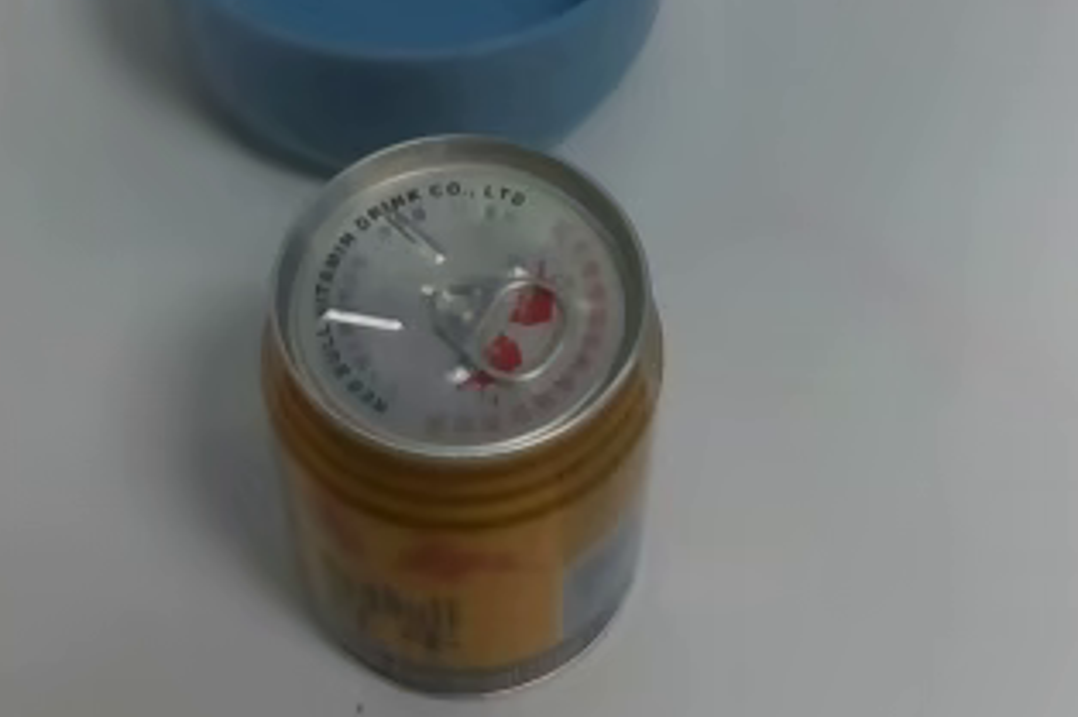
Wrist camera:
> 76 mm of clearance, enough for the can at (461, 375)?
yes
